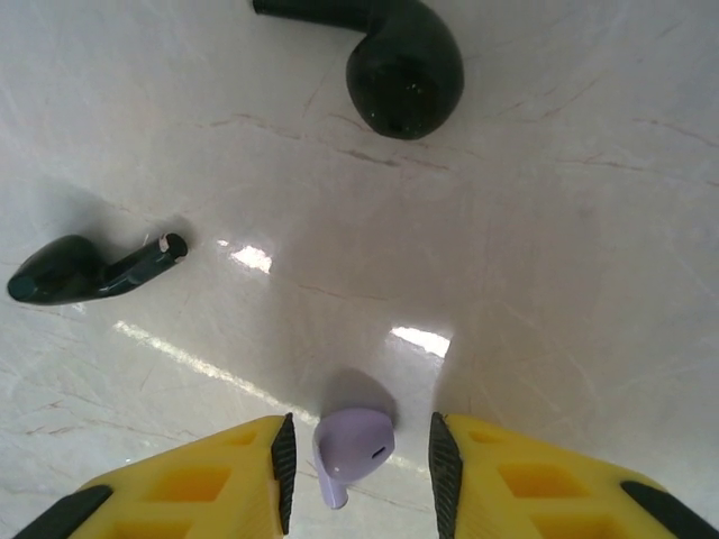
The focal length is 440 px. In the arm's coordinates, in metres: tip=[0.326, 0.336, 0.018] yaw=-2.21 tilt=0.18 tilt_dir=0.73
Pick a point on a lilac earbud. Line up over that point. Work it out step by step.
Lilac earbud: pixel (353, 442)
Going straight down, the gripper lands at: (361, 437)
Error right in the image ≈ -0.001 m
Error up in the image ≈ 0.002 m
Image right, in the arm's axes = (cos(yaw), sin(yaw)) = (cos(-2.21), sin(-2.21)) = (-0.597, -0.803)
Image up, in the arm's axes = (-sin(yaw), cos(yaw)) = (0.803, -0.597)
Move = error right × image right + error up × image up = -0.001 × (-0.597, -0.803) + 0.002 × (0.803, -0.597) = (0.002, 0.000) m
Target = tip + move = (0.326, 0.336) + (0.002, 0.000) = (0.328, 0.336) m
Length of the move = √(0.002² + 0.000²) = 0.002 m
Lined up already (within 0.02 m)? 0.002 < 0.02, so yes
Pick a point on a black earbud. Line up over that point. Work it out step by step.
Black earbud: pixel (65, 272)
Going straight down, the gripper lands at: (361, 437)
Error right in the image ≈ -0.055 m
Error up in the image ≈ 0.037 m
Image right, in the arm's axes = (cos(yaw), sin(yaw)) = (cos(-2.21), sin(-2.21)) = (-0.597, -0.803)
Image up, in the arm's axes = (-sin(yaw), cos(yaw)) = (0.803, -0.597)
Move = error right × image right + error up × image up = -0.055 × (-0.597, -0.803) + 0.037 × (0.803, -0.597) = (0.063, 0.022) m
Target = tip + move = (0.326, 0.336) + (0.063, 0.022) = (0.389, 0.358) m
Length of the move = √(0.063² + 0.022²) = 0.067 m
Lined up already (within 0.02 m)? 0.067 ≥ 0.02, so no
